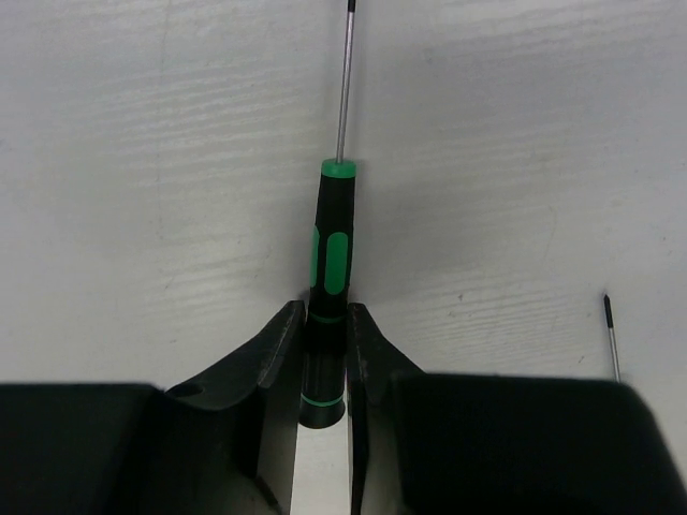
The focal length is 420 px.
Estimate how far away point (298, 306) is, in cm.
13.8
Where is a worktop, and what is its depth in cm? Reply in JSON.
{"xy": [129, 161], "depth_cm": 12.5}
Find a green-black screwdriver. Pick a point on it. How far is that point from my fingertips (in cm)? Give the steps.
Where the fingertips would meet: pixel (323, 312), depth: about 14.9 cm
Green-black screwdriver: pixel (329, 252), depth: about 13.0 cm
Forward = object depth - fingertip depth = 13.0 - 14.9 = -1.9 cm
Right of the fingertips: about 0.2 cm
Down from the fingertips: about -2.1 cm
Distance = sqrt(forward^2 + right^2 + down^2) = sqrt((-1.9)^2 + 0.2^2 + (-2.1)^2) = 2.8 cm
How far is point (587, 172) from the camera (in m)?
0.129
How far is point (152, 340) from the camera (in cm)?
15.8
